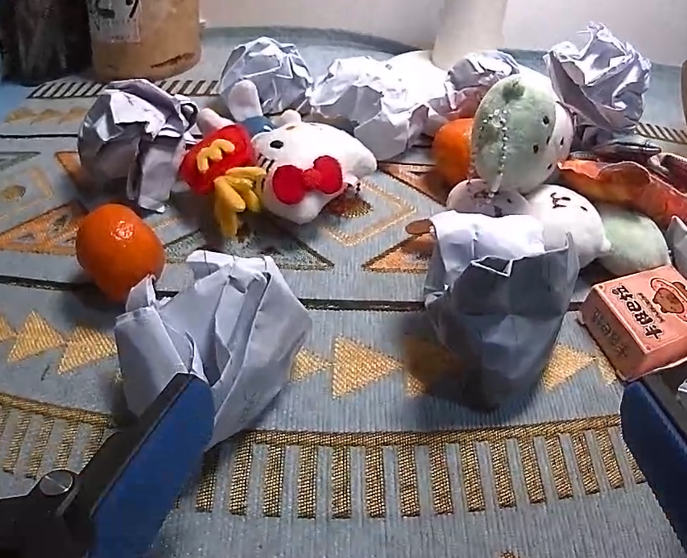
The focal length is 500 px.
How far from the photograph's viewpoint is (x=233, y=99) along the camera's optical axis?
0.25m

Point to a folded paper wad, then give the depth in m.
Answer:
(496, 320), 0.150 m

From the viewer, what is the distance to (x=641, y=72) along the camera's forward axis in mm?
204

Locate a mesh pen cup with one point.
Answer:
(41,22)

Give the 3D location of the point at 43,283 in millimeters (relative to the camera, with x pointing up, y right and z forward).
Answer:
(-5, -138, 197)

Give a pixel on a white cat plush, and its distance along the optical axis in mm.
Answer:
(299, 167), 210 mm

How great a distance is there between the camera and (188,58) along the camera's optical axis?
1.173 feet

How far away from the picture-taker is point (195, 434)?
105mm

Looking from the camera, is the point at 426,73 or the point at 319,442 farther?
the point at 426,73

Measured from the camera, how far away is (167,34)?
0.33 metres

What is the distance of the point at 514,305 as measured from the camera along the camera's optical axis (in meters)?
0.15

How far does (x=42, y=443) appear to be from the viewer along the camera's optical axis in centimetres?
14.5

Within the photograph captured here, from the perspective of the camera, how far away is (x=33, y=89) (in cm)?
33.4

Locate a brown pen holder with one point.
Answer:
[142,2]

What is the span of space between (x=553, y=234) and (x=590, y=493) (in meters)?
0.11

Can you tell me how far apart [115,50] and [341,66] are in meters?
0.19

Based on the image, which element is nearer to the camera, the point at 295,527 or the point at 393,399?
the point at 295,527

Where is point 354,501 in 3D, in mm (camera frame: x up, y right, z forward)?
(-69, 2, 144)

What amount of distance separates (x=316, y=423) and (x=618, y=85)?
0.22m

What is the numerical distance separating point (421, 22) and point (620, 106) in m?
0.23

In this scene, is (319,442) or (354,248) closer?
(319,442)
